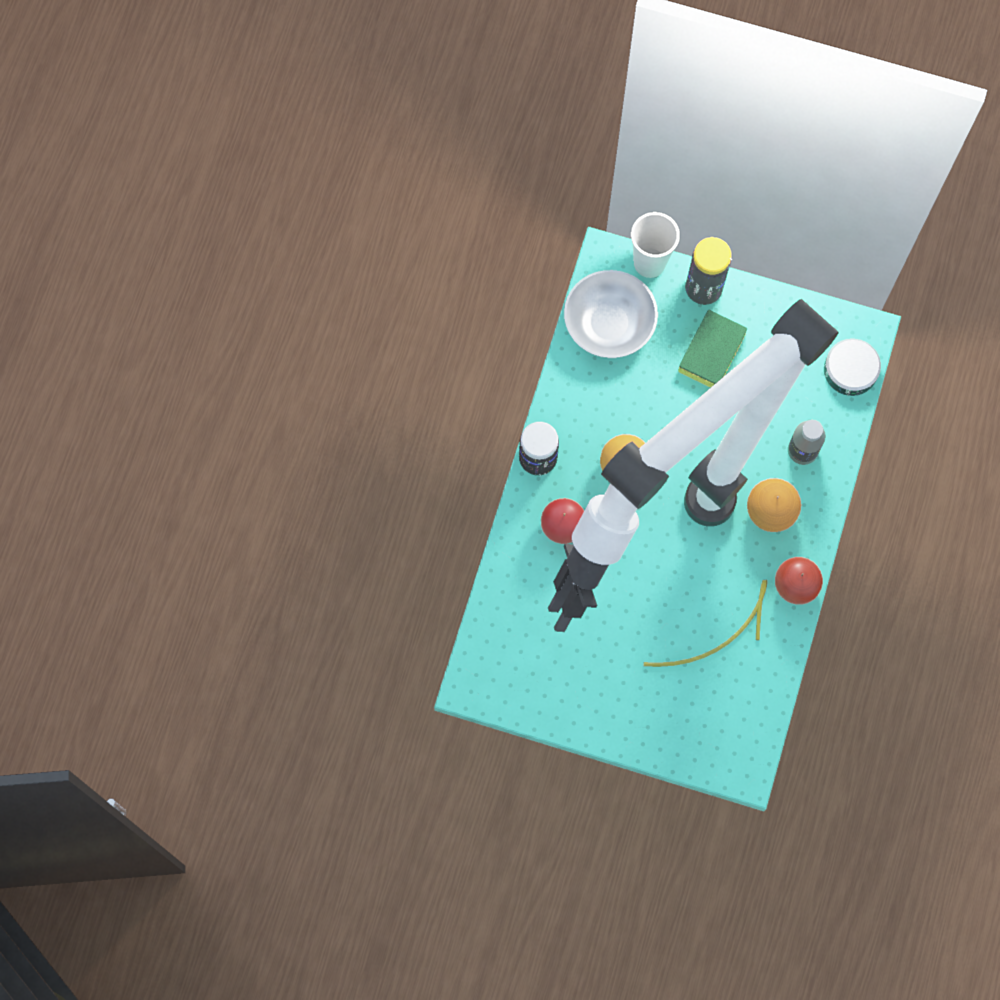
how far away is the surface at <792, 309> from the camera in this shot
Reply in plain English.
2.77 meters, roughly.

Give me the range from the camera to the jar at <538, 448>. Reply in plain English.
About 3.23 meters from the camera.

Can you estimate how far the surface at <187, 957> is from the cup at <653, 243>? Reply in plain English.
About 1.51 meters, straight-line.

Let me know whether the cup at <653, 243> is farther from the camera than 1.8 meters.
yes

